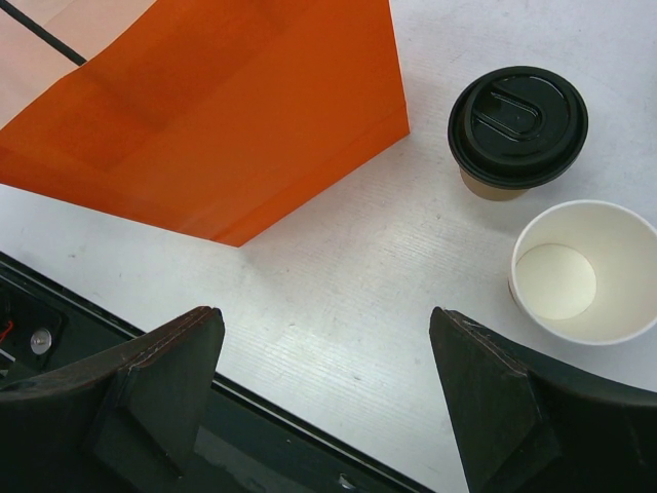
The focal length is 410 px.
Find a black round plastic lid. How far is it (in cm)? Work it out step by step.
Position in the image: (518, 120)
Edge pixels: (517, 67), (517, 188)
Apparent size = 188 - 67 = 121 px
Actual size ≈ 8.3 cm
Depth = focal length × actual size / apparent size = 410 × 8.3 / 121 = 28.1 cm
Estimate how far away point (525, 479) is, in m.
0.079
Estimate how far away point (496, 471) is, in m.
0.092
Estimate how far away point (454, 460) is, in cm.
33.6
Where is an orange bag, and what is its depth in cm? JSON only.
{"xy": [224, 110], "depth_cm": 21.9}
